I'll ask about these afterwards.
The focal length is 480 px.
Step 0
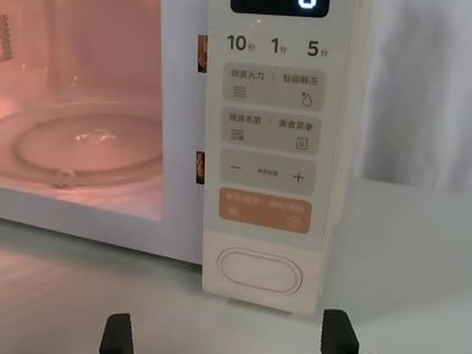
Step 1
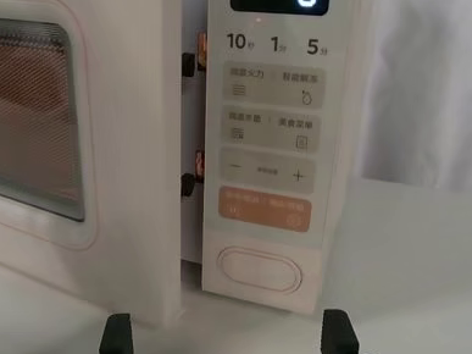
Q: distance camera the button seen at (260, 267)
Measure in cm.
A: roughly 32.4cm
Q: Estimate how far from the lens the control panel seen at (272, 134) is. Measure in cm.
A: roughly 28.5cm
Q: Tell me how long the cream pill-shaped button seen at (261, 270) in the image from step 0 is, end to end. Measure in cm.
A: roughly 5.9cm
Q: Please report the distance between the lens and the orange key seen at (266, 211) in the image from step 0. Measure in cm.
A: roughly 30.6cm
